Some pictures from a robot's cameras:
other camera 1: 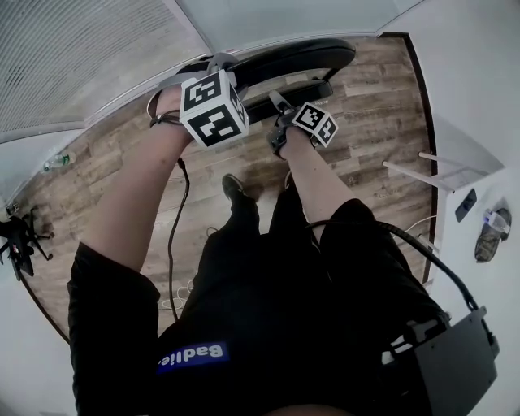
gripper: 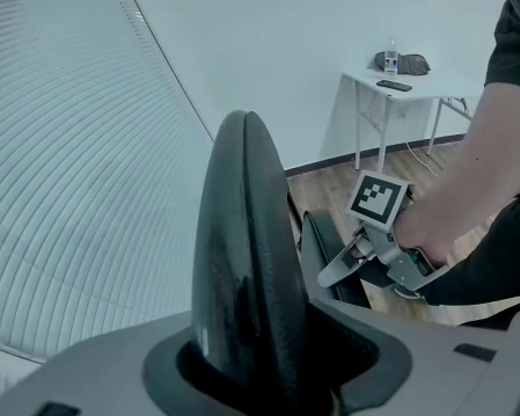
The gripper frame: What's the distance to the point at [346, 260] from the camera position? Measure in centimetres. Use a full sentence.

The point at [346, 260] sits 21.2 centimetres from the camera.

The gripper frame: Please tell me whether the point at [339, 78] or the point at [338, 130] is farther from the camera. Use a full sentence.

Of the point at [339, 78] and the point at [338, 130], the camera is farther from the point at [338, 130].

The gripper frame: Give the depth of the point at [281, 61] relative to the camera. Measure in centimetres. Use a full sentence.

The depth of the point at [281, 61] is 94.2 centimetres.

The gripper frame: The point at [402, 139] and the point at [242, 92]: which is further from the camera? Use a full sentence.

Checking the point at [402, 139] against the point at [242, 92], the farther from the camera turns out to be the point at [402, 139].

